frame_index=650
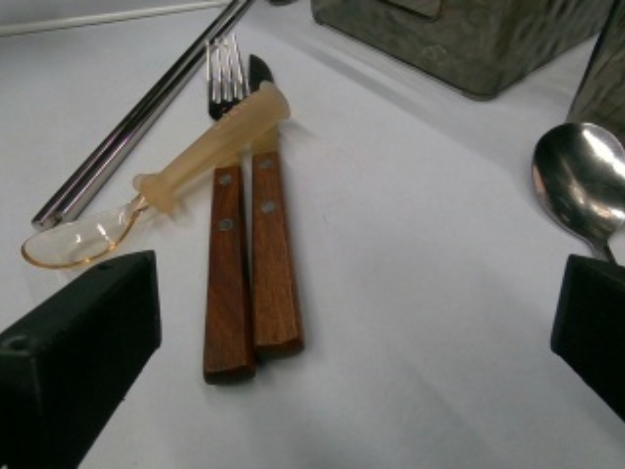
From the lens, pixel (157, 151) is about 21.8 cm away.
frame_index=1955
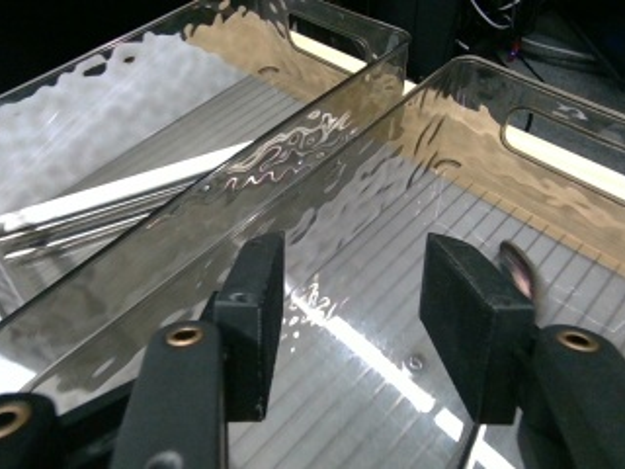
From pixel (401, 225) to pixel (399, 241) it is 1.2 cm.
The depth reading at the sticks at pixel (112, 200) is 28.4 cm.
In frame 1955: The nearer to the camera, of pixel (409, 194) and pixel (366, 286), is pixel (366, 286).
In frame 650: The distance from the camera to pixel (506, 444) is 11.7 cm.
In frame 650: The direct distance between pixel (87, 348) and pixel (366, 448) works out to 8.7 cm.
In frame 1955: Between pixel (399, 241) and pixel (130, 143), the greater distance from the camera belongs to pixel (130, 143).
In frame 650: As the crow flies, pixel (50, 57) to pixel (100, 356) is 31.8 cm.
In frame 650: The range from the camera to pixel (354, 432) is 12.3 cm.
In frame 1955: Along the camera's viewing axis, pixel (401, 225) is 25.6 cm out.
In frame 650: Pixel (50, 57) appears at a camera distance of 30.2 cm.
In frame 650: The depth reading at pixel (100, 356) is 6.7 cm.
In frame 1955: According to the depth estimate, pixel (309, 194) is 20.1 cm from the camera.
